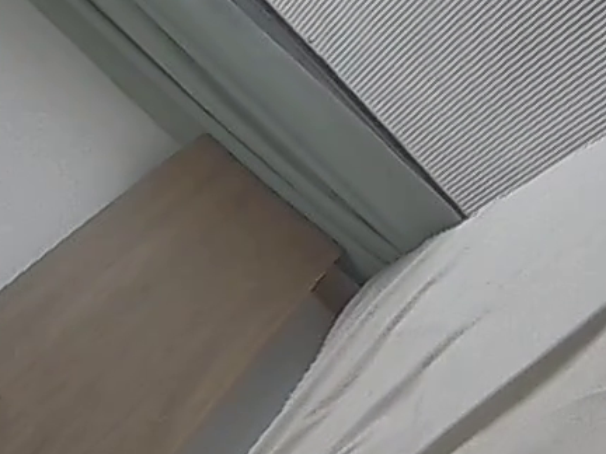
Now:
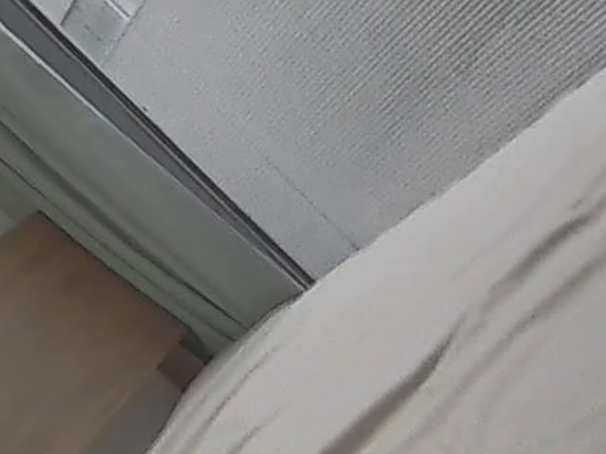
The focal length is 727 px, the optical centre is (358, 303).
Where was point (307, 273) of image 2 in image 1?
[457, 202]
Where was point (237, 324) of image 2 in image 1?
[394, 247]
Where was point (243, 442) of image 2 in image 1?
[446, 342]
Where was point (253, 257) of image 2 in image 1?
[414, 183]
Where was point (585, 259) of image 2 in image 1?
out of view
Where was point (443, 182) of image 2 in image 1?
[602, 123]
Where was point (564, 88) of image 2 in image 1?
out of view
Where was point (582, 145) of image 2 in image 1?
out of view
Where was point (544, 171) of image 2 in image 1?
out of view
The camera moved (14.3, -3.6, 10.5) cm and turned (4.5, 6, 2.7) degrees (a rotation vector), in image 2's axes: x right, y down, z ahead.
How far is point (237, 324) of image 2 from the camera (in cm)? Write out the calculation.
Same point in image 1: (394, 247)
Lens distortion: small
Corrected for the turn = (394, 247) rotated by (-4.5, -6, -2.7) degrees = (316, 304)
Shift in x = 316 − 237 = 79 px
Pixels from centre = 316 − 358 = -42 px
Depth = (focal length × move right − pixels from centre × move ahead) / shift = (727 × 14.3 − (-42) × 10.5) / 79 = (10396.1 − (-441)) / 79 = 10837.1 / 79 = 137.2 cm
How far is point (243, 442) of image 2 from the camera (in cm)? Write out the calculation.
Same point in image 1: (446, 342)
Lens distortion: small
Corrected for the turn = (446, 342) rotated by (-4.5, -6, -2.7) degrees = (373, 397)
Shift in x = 373 − 243 = 130 px
Pixels from centre = 373 − 358 = 15 px
Depth = (focal length × move right − pixels from centre × move ahead) / shift = (727 × 14.3 − 15 × 10.5) / 130 = (10396.1 − 157.5) / 130 = 10238.6 / 130 = 78.8 cm
